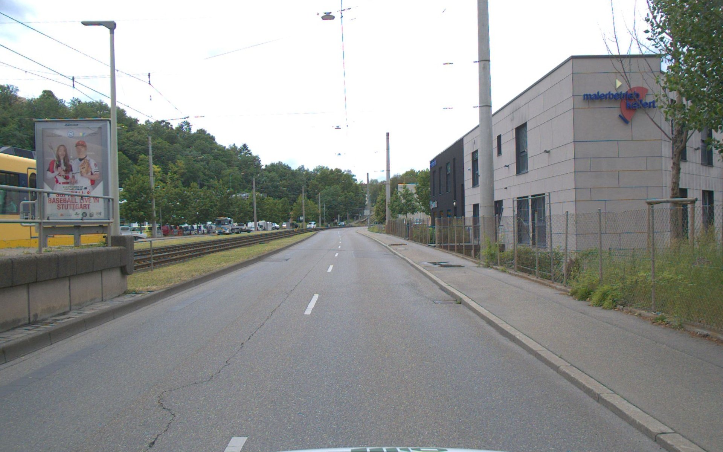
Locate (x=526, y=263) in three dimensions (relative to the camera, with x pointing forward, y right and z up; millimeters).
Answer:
(19633, 5126, -1276)

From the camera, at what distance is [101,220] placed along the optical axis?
38.9ft

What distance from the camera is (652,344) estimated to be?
7339 millimetres

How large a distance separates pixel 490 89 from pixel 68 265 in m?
19.4

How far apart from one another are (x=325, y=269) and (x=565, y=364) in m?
14.3

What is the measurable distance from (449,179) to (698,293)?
147 ft

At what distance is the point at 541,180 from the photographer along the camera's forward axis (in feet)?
90.4

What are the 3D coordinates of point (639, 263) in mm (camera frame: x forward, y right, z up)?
(10267, 4602, -665)

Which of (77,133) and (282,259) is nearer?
(77,133)

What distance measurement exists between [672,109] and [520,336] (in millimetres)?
3535

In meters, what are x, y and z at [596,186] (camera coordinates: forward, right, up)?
(23.48, 8.84, 1.31)

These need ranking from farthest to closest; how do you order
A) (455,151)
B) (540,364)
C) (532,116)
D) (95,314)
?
1. (455,151)
2. (532,116)
3. (95,314)
4. (540,364)

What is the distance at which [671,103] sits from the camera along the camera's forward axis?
8.22 metres

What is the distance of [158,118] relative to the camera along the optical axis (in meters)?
24.8

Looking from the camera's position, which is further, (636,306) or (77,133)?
(77,133)

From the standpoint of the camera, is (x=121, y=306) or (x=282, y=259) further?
(x=282, y=259)

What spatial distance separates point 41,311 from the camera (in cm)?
851

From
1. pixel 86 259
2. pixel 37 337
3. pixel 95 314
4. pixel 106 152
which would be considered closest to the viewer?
pixel 37 337

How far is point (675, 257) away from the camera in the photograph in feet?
35.3

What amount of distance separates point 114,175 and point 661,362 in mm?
9789

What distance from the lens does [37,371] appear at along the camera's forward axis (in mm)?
6431

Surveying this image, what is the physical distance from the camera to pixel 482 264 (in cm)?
2029

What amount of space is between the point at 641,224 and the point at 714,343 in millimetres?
17589
